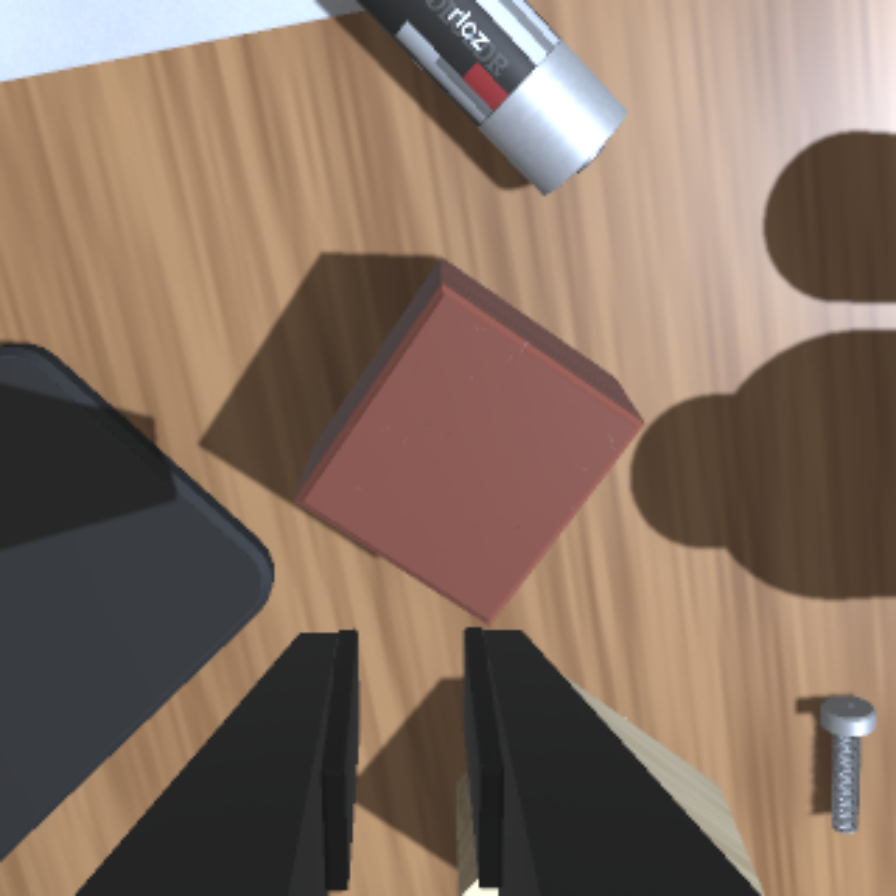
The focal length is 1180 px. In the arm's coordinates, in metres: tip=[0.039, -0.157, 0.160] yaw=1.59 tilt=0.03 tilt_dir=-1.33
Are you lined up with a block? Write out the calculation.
Block: at (469, 443)
Going straight down, the gripper lands at: (420, 509)
Error right in the picture ~ 0.008 m
Error up in the picture ~ 0.012 m
Picture right, in the arm's axes = (cos(yaw), sin(yaw)) = (cos(1.59), sin(1.59)) = (-0.019, 1.000)
Picture up, in the arm's axes = (-sin(yaw), cos(yaw)) = (-1.000, -0.019)
Move = error right * picture right + error up * picture up = 0.008 * (-0.019, 1.000) + 0.012 * (-1.000, -0.019) = (-0.012, 0.008) m
Target = tip + move = (0.039, -0.157) + (-0.012, 0.008) = (0.027, -0.149) m
Distance to move = sqrt((-0.012)**2 + 0.008**2) = 0.014 m
Lined up (within 0.02 m)? 0.014 < 0.02, so yes
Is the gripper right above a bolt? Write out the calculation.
Bolt: at (847, 754)
Going straight down, the gripper lands at: (420, 509)
Error right in the picture ~ 0.092 m
Error up in the picture ~ -0.068 m
Picture right, in the arm's axes = (cos(yaw), sin(yaw)) = (cos(1.59), sin(1.59)) = (-0.019, 1.000)
Picture up, in the arm's axes = (-sin(yaw), cos(yaw)) = (-1.000, -0.019)
Move = error right * picture right + error up * picture up = 0.092 * (-0.019, 1.000) + (-0.068) * (-1.000, -0.019) = (0.066, 0.093) m
Target = tip + move = (0.039, -0.157) + (0.066, 0.093) = (0.105, -0.064) m
Distance to move = sqrt(0.066**2 + 0.093**2) = 0.114 m
Lined up (within 0.02 m)? 0.114 >= 0.02, so no
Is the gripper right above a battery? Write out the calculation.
Battery: at (508, 79)
Going straight down, the gripper lands at: (420, 509)
Error right in the picture ~ 0.015 m
Error up in the picture ~ 0.072 m
Picture right, in the arm's axes = (cos(yaw), sin(yaw)) = (cos(1.59), sin(1.59)) = (-0.019, 1.000)
Picture up, in the arm's axes = (-sin(yaw), cos(yaw)) = (-1.000, -0.019)
Move = error right * picture right + error up * picture up = 0.015 * (-0.019, 1.000) + 0.072 * (-1.000, -0.019) = (-0.072, 0.014) m
Target = tip + move = (0.039, -0.157) + (-0.072, 0.014) = (-0.033, -0.143) m
Distance to move = sqrt((-0.072)**2 + 0.014**2) = 0.073 m
Lined up (within 0.02 m)? 0.073 >= 0.02, so no
